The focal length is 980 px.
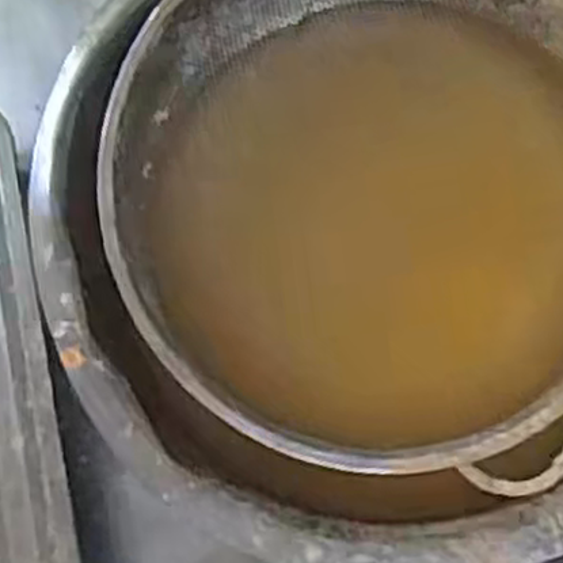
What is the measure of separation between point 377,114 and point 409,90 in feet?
0.085

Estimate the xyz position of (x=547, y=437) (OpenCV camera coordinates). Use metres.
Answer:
(0.141, 0.081, 0.520)

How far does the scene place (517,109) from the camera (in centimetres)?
61.9

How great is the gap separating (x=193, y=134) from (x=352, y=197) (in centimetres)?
11.6

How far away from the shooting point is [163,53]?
57.1cm

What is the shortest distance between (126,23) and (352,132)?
16.8 centimetres

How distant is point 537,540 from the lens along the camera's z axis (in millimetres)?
468

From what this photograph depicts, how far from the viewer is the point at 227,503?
18.86 inches

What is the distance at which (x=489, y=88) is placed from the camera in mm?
615

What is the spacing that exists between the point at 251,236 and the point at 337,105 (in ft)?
0.343

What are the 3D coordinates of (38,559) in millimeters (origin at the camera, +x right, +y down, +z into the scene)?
(-145, 164, 616)

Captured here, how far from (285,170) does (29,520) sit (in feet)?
0.878

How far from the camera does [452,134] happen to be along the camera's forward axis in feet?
2.068

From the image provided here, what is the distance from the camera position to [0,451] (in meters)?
0.630

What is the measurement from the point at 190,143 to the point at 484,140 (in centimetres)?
19.2

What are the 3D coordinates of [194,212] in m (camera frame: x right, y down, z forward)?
(-0.056, -0.046, 0.635)

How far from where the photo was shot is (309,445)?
524 mm

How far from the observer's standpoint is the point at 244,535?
0.474m
